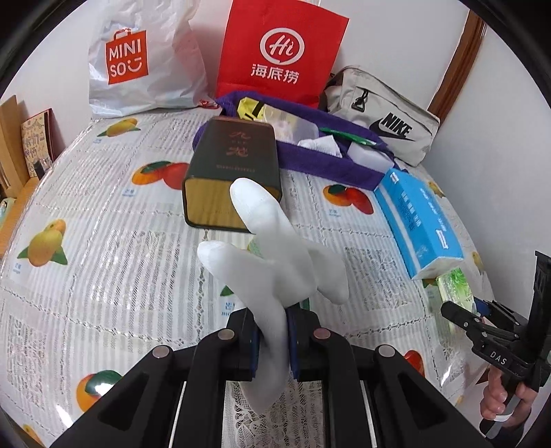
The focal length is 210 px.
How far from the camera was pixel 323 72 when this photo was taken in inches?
12.85

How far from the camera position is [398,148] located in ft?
1.429

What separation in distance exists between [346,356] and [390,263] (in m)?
0.207

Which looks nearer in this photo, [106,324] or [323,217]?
[106,324]

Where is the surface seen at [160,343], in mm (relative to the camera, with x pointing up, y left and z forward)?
(-76, 81, 126)

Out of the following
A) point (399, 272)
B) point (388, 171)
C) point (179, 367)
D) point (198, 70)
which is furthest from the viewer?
point (198, 70)

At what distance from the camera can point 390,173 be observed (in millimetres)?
265

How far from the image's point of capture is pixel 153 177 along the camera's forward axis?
0.215 meters

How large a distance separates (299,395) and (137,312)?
0.139m

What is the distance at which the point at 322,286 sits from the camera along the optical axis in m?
0.125

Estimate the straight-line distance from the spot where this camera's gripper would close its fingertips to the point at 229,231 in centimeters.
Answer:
9.0

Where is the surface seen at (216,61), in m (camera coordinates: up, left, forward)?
(0.379, 0.118, 0.320)

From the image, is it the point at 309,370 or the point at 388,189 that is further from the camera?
the point at 388,189

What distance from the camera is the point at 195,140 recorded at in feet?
0.803

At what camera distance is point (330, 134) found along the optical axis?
1.255 feet

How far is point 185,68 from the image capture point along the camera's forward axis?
257mm

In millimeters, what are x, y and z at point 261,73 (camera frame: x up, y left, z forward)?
(332, 20, 328)

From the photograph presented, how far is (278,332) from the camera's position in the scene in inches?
3.64

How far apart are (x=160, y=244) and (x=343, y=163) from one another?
0.250 m

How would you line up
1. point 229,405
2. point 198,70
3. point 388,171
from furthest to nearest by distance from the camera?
point 198,70 → point 388,171 → point 229,405

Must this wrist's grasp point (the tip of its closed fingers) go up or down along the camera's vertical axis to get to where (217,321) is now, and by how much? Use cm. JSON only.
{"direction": "down", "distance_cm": 2.7}

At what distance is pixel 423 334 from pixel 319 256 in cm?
18.6

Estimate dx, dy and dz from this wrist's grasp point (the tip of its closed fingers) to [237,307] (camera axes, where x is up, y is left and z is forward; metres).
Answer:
(-0.018, 0.026, 0.027)

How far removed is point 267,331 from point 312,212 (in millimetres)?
176

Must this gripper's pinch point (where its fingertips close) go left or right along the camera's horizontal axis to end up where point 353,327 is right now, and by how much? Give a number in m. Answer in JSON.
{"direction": "right", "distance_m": 0.074}

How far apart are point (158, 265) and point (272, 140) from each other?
162 millimetres

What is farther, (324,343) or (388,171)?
(388,171)
